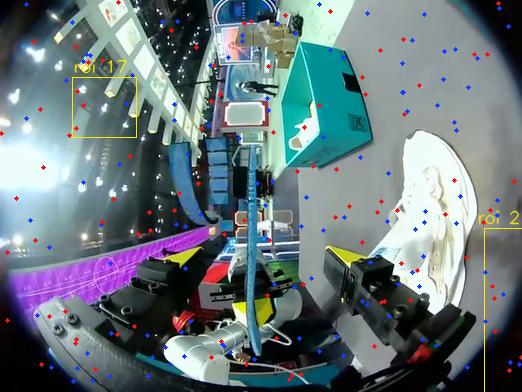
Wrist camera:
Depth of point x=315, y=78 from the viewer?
0.323 meters
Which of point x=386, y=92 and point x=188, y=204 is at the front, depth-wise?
point x=386, y=92
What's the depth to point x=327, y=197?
0.604 meters
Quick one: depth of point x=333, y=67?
0.334 meters
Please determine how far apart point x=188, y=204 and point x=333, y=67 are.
8.185 meters
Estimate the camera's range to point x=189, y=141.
7.668 meters
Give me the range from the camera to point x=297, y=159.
0.530 meters
